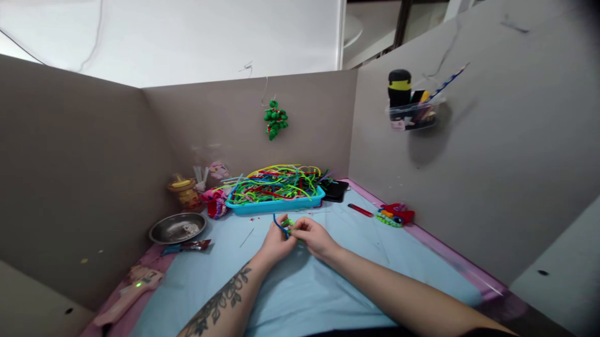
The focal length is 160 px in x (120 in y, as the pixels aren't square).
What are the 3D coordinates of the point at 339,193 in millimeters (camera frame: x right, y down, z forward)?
(162, 141, 698)

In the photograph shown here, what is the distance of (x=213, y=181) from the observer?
0.684 m

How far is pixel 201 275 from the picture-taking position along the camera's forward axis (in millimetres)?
333

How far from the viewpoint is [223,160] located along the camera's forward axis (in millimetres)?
656

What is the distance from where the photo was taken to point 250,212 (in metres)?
0.566

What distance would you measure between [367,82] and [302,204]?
619 mm

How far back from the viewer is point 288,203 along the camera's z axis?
1.845 feet

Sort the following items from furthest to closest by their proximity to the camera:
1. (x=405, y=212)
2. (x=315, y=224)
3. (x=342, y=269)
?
1. (x=405, y=212)
2. (x=315, y=224)
3. (x=342, y=269)

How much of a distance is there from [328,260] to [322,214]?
224 mm

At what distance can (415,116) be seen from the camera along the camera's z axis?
379mm

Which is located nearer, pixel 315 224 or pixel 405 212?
pixel 315 224

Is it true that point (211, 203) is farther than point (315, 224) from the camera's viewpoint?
Yes

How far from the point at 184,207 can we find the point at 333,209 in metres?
0.557

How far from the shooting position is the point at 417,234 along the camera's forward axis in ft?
1.581

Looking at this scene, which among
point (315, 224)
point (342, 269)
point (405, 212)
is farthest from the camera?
point (405, 212)

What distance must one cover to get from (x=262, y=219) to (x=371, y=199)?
0.432 m

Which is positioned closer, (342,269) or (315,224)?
(342,269)

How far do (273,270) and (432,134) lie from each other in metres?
0.550

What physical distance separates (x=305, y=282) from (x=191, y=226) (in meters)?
0.417

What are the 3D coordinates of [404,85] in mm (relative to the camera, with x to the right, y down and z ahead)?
(193, -207, 335)

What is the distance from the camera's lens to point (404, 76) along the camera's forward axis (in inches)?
12.71

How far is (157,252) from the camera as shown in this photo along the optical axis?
38.9 cm

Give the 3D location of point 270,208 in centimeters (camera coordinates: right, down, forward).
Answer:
(-10.6, 19.0, 56.4)
